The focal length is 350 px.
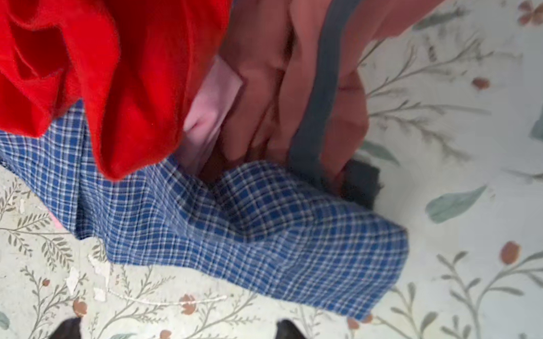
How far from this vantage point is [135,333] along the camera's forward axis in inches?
8.94

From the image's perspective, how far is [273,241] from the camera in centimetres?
16.2

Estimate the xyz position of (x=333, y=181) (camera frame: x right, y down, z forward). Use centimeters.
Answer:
(3.1, 0.6, 21.2)

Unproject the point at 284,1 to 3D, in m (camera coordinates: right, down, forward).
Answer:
(0.005, -0.071, 0.158)

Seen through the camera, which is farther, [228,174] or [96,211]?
[96,211]

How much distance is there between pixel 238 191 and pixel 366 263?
0.071 meters

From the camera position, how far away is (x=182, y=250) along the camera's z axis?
212mm

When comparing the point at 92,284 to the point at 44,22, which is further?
the point at 92,284

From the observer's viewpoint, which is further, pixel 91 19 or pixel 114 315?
pixel 114 315

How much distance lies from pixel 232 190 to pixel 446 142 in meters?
0.127

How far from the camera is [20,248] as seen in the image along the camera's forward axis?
23.0 centimetres

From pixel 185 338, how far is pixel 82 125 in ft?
0.487

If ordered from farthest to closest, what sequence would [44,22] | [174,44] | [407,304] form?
[407,304], [174,44], [44,22]

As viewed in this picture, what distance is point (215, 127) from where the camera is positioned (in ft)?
0.560

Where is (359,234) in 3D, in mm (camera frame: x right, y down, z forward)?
(37, 27, 177)

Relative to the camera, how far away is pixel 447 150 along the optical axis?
0.223 m

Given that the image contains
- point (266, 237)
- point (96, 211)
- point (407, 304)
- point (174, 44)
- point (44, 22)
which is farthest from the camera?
point (407, 304)

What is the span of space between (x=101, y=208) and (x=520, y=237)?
22.1 centimetres

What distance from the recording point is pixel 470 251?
22.2cm

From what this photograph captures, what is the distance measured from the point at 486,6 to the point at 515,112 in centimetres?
5.7

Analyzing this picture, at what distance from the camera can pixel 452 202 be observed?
8.77 inches

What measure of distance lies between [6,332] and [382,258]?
0.264m

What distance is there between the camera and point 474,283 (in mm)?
222
